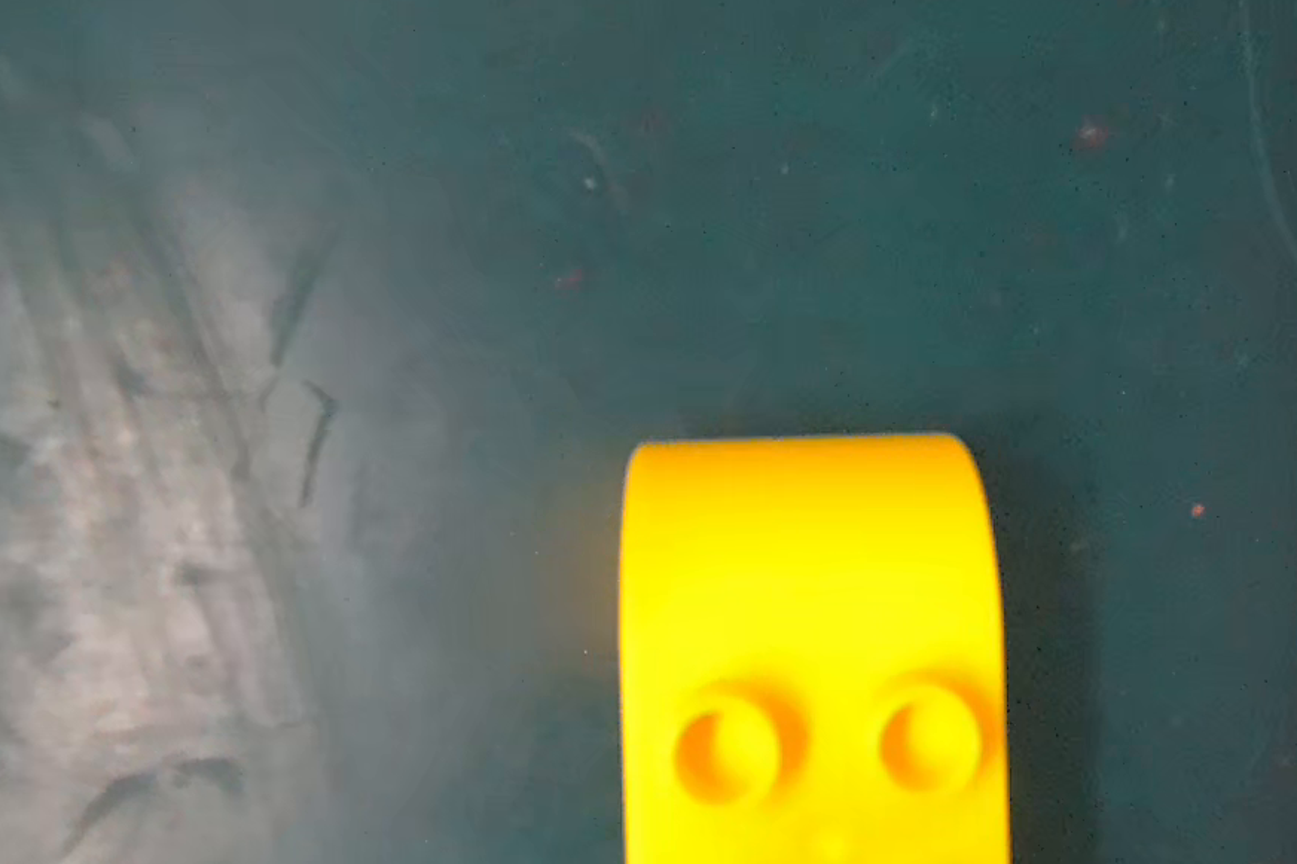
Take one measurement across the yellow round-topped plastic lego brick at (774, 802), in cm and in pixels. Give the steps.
True size ≈ 3.2 cm
Edge pixels: (625, 806), (1006, 796)
Size in pixels = √((1006 − 625)² + (806 − 796)²) = 381 px
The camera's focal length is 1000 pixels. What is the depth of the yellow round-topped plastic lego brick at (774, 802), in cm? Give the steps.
Depth = focal length × true size / size in pixels = 1000 × 3.2 / 381 = 8.4 cm
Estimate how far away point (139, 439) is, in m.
0.102
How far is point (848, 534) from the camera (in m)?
0.088
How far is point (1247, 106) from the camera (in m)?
0.113
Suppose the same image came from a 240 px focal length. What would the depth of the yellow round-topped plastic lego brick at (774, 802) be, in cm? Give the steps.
Depth = focal length × true size / size in pixels = 240 × 3.2 / 381 = 2.0 cm
